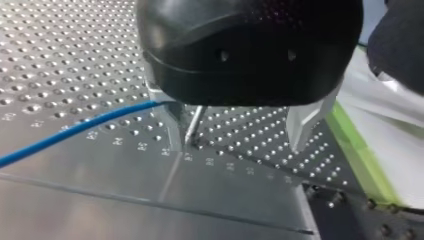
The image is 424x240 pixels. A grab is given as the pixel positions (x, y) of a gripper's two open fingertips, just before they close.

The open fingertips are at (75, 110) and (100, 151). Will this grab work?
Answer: Yes

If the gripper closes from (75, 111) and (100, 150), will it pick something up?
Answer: Yes

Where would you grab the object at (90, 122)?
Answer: [[80, 118], [120, 130]]

